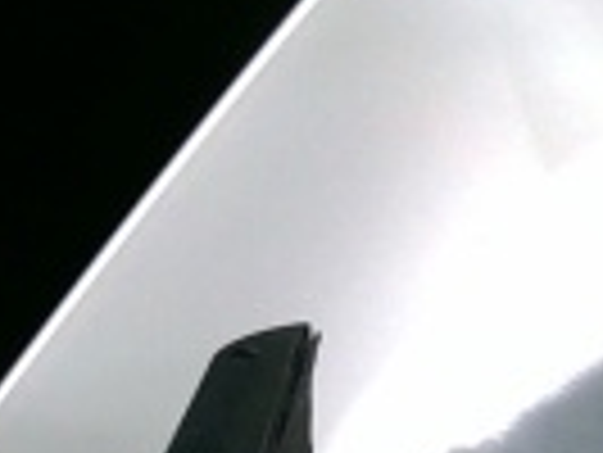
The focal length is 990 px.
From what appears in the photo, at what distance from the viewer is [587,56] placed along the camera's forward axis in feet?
0.73

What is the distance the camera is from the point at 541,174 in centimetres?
26.9

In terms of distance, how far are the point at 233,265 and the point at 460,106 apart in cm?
6.9

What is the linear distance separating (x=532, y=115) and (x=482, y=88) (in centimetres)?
1.8

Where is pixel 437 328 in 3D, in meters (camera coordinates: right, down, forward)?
(0.040, 0.030, 0.282)

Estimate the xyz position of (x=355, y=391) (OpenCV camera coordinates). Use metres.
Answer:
(0.016, 0.048, 0.284)

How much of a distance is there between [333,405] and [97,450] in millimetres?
69

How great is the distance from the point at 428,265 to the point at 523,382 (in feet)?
0.14

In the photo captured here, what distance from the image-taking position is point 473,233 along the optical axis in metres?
0.27

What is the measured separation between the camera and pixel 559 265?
26.9cm

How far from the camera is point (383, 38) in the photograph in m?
0.23

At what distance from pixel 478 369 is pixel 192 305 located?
8.4 cm

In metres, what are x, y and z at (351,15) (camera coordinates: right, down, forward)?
(0.012, -0.047, 0.229)

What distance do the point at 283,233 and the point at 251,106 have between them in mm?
34

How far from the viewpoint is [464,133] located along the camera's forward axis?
9.97 inches

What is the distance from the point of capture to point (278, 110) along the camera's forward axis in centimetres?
23.4

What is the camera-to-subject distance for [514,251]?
27.6 centimetres

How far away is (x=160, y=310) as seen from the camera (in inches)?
9.63
